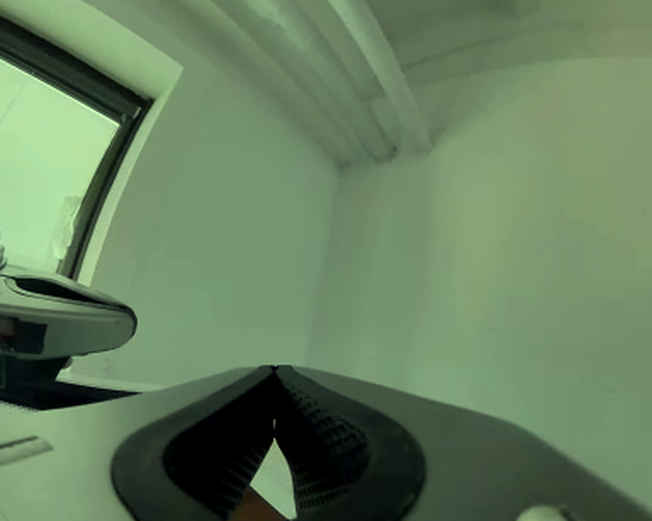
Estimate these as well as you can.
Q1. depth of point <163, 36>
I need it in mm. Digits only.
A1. 528

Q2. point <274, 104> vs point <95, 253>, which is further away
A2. point <274, 104>

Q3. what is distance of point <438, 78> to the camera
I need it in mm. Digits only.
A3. 1182

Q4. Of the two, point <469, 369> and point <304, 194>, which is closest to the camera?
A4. point <469, 369>

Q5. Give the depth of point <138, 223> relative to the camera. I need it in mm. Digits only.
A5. 572

